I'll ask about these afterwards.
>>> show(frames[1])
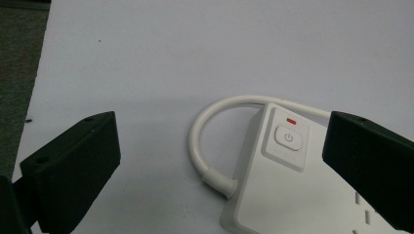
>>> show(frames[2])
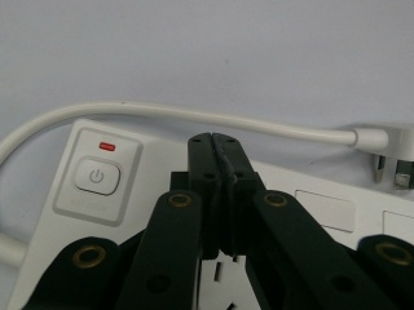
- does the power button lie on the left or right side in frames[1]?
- right
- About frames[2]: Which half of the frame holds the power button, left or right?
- left
